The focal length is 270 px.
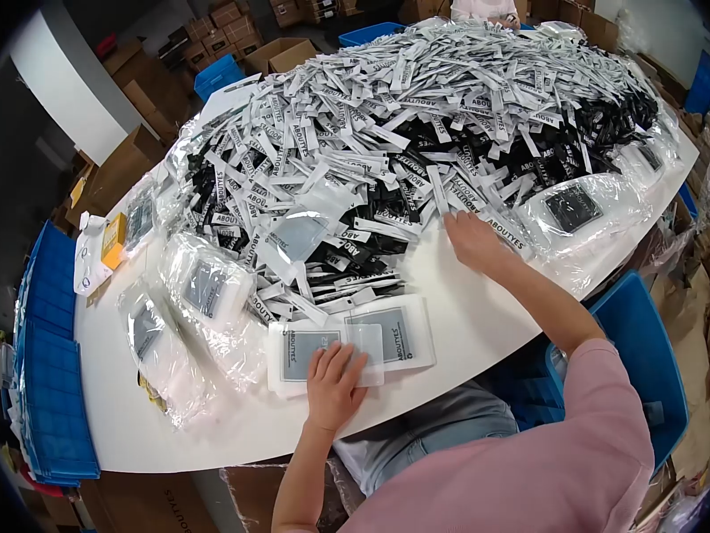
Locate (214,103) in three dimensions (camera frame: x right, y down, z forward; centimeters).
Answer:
(-48.1, -54.4, 70.6)

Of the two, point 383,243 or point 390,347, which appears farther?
point 383,243

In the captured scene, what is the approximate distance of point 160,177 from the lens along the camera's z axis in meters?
0.908

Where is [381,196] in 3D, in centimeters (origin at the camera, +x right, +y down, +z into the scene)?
(5.2, -13.9, 52.3)

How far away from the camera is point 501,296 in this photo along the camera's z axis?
1.390 feet

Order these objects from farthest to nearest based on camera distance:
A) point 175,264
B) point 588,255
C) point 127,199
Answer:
point 127,199, point 175,264, point 588,255

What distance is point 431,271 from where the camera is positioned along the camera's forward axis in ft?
1.566

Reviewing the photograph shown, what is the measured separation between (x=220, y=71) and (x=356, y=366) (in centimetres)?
258.2

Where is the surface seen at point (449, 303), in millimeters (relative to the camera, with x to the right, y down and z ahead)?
(162, 64, 443)

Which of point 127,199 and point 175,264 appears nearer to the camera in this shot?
point 175,264

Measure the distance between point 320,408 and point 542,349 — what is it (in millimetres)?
457

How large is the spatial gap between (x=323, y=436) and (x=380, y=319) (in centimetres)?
21.2

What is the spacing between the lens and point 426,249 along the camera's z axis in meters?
0.495

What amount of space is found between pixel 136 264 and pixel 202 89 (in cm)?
187.6

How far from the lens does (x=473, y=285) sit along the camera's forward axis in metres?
0.447

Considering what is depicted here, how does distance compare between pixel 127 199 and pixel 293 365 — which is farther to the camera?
pixel 127 199

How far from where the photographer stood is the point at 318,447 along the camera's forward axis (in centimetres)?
34.8

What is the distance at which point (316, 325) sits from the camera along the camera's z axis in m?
0.443

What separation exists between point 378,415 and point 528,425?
624 millimetres

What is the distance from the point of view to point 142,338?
409 mm

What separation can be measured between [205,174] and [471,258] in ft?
2.034

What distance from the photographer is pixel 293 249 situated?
18.50 inches

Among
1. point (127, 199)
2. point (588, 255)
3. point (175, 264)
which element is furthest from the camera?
point (127, 199)
